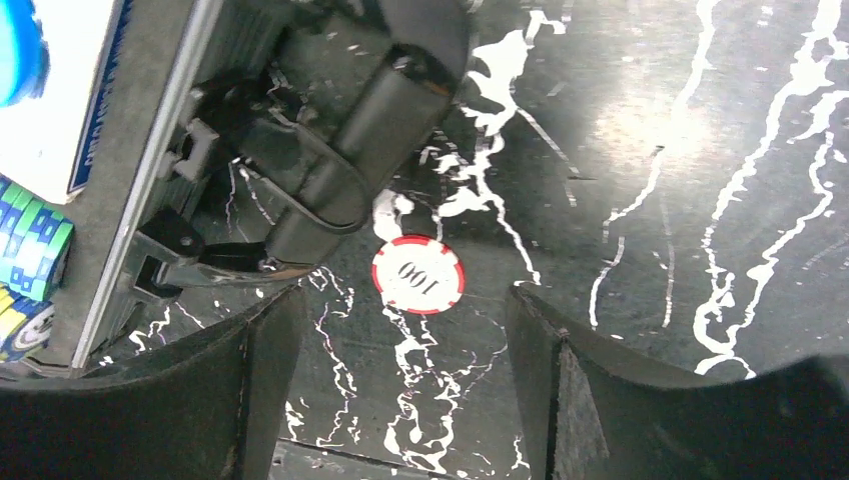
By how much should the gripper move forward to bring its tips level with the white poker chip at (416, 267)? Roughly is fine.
About 1 inch.
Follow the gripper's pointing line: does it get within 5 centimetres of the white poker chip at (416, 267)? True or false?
True
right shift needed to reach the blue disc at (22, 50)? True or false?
False
